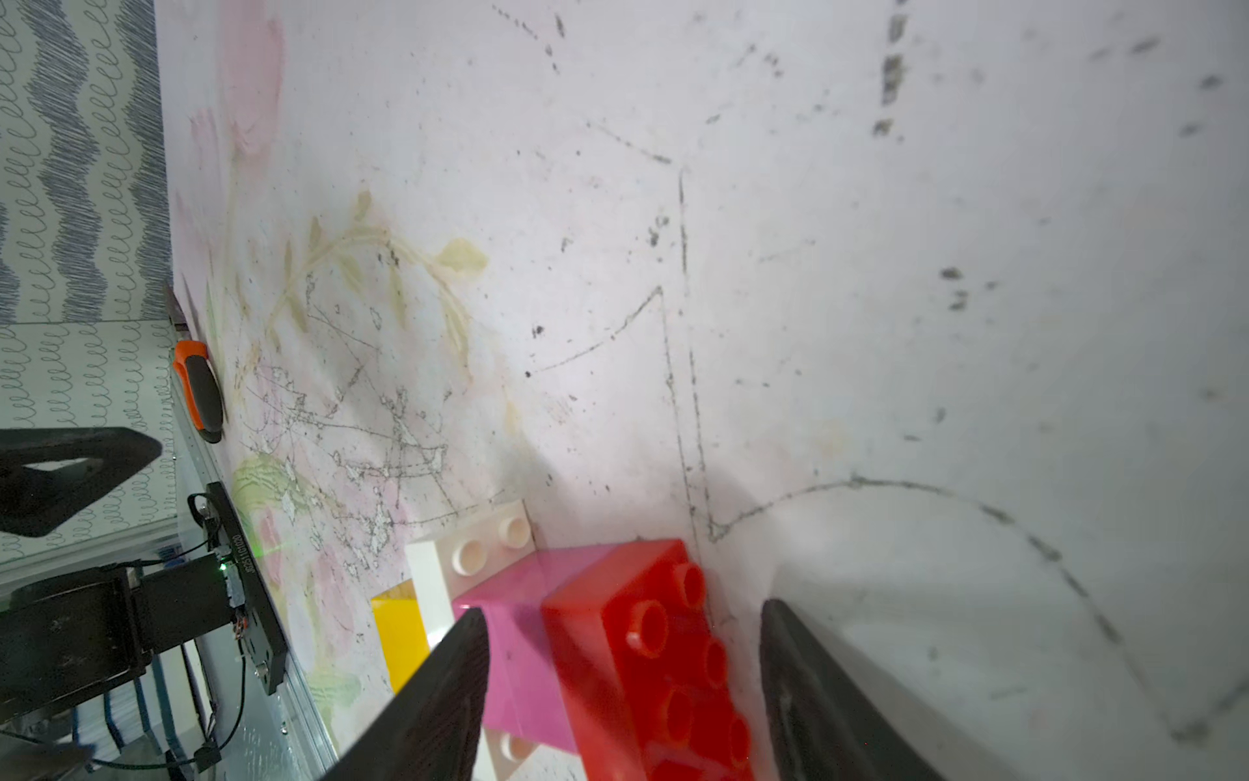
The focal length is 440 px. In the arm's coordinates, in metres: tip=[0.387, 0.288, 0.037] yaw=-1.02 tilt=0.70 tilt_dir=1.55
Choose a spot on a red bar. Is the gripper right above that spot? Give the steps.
Red bar: pixel (648, 649)
Spot straight below the gripper: (621, 632)
Error right in the picture ~ 0.011 m
Error up in the picture ~ 0.004 m
Picture right, in the arm's axes = (cos(yaw), sin(yaw)) = (cos(-1.02), sin(-1.02)) = (0.523, -0.852)
Picture up, in the arm's axes = (-sin(yaw), cos(yaw)) = (0.852, 0.523)
Move = error right * picture right + error up * picture up = 0.011 * (0.523, -0.852) + 0.004 * (0.852, 0.523) = (0.009, -0.007) m
New position = tip + move = (0.387, 0.288) + (0.009, -0.007) = (0.396, 0.281) m
Length of the move = sqrt(0.009**2 + (-0.007)**2) = 0.011 m
Lined up (within 0.02 m)? 0.011 < 0.02, so yes
